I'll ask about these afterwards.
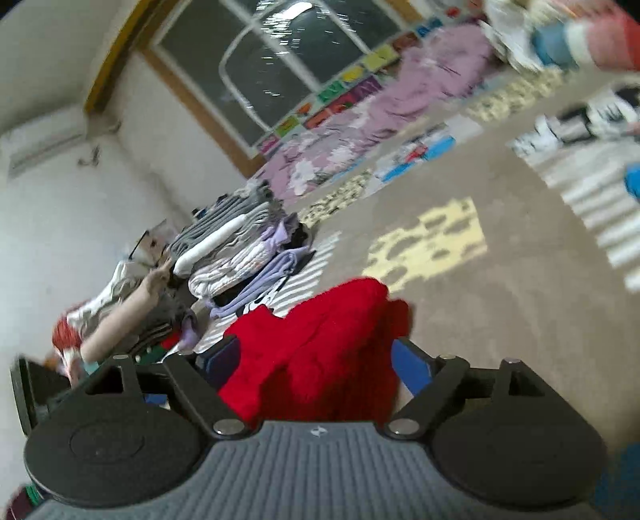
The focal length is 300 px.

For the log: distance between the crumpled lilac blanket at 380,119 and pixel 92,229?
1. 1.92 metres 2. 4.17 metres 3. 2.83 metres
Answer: 1.
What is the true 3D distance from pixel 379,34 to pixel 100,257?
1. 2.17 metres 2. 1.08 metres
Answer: 1.
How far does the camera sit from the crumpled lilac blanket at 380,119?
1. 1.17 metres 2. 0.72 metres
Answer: 1.
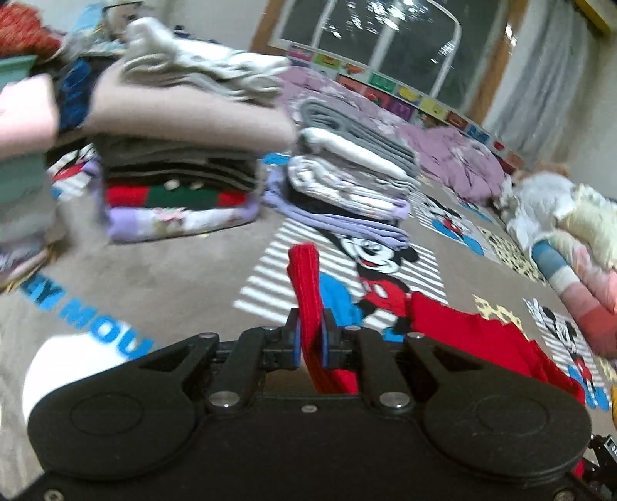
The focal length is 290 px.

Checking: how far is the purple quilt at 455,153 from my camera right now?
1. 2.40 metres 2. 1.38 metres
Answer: 2.
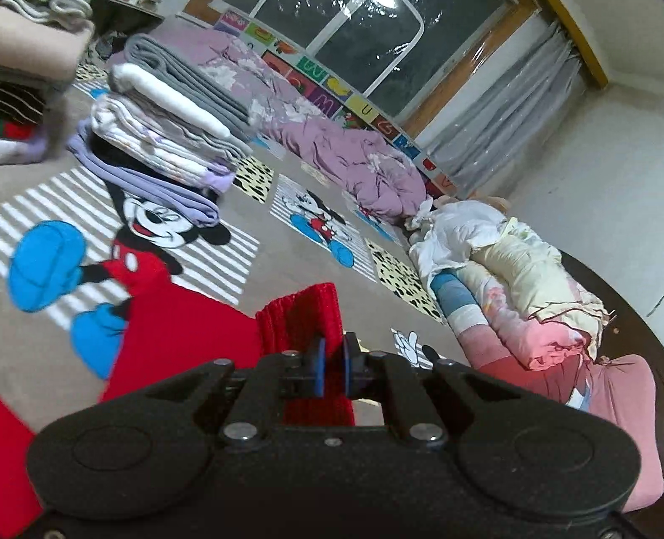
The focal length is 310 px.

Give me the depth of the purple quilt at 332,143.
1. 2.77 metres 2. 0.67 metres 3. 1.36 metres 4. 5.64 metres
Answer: 3.
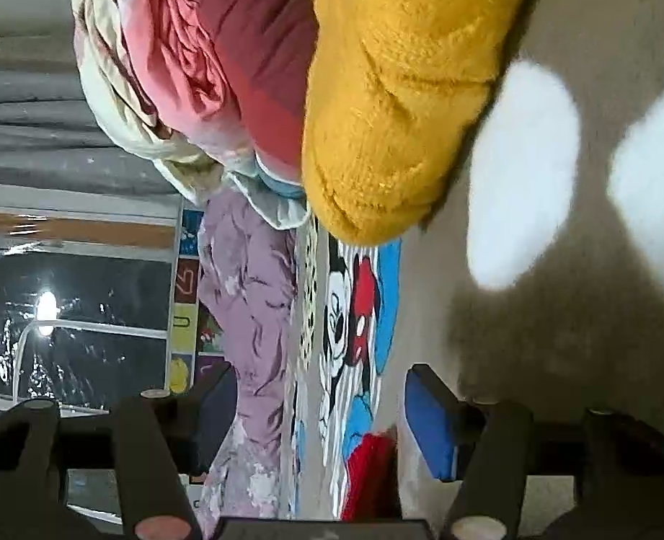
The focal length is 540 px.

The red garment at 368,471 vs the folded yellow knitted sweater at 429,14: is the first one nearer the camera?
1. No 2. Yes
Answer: 1.
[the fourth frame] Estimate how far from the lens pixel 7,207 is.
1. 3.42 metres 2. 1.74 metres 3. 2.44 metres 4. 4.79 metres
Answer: 2.
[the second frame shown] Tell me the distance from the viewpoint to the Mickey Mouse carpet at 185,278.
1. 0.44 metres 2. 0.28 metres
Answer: 2.
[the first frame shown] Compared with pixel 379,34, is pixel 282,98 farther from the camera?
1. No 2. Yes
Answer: 2.
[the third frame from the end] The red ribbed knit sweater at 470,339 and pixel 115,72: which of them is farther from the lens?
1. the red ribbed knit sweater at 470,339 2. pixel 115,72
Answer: 1.
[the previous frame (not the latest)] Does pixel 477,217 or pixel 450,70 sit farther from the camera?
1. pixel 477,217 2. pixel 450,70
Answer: 2.
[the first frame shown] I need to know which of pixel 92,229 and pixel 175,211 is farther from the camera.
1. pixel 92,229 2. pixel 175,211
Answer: 2.
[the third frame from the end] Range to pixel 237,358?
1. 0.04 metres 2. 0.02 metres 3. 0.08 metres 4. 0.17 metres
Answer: 3.
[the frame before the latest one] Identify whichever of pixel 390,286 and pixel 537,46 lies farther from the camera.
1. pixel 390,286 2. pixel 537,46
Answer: 2.
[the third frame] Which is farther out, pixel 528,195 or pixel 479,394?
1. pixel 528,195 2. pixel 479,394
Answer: 1.
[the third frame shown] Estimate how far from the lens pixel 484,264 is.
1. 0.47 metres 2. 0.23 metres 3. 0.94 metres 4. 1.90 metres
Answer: 3.
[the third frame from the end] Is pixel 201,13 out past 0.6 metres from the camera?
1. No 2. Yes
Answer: 2.
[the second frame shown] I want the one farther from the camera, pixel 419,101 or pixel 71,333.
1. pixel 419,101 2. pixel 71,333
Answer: 1.
